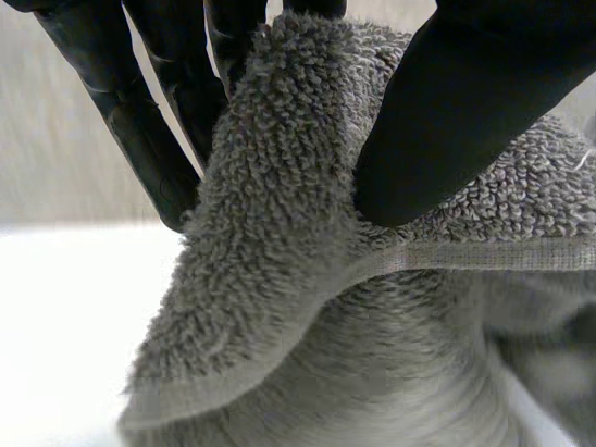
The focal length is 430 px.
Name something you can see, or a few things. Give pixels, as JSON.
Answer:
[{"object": "towel", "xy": [278, 243]}]

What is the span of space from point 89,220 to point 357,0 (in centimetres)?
57.6

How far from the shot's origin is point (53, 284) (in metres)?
0.449

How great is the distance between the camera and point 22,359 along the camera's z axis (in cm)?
35.2

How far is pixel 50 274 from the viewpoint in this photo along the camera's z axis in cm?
47.0

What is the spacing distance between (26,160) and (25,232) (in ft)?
0.331

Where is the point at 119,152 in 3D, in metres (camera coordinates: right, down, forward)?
(-0.265, -0.105, 0.632)

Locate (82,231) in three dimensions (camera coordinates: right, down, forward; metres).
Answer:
(-0.316, 0.011, 0.623)

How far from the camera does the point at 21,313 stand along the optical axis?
1.305 ft

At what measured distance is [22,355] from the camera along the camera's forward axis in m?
0.356

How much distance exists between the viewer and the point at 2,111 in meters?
0.551

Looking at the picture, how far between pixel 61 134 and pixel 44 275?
0.225 metres

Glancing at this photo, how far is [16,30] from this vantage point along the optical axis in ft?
1.756

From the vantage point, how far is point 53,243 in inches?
22.40

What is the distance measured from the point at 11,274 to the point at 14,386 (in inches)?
6.90
